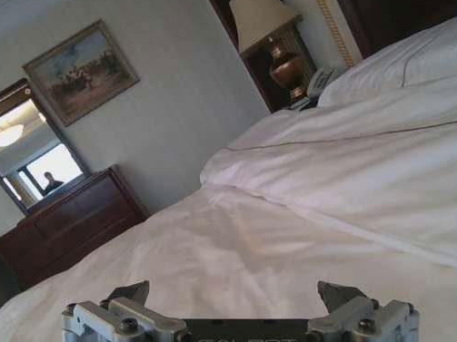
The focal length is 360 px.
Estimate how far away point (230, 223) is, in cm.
82.5
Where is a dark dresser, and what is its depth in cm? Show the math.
Location: (54, 238)
Endpoints: (8, 267), (127, 191)
Apparent size = sqrt((127 - 8)^2 + (267 - 191)^2) = 141 px
Actual size: about 112.8 cm
Depth = focal length * actual size / apparent size = 360 * 112.8 / 141 = 288.0 cm
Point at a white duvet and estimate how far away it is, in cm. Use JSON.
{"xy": [380, 195], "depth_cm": 45.3}
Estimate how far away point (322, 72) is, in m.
1.943
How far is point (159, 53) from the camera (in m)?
3.217
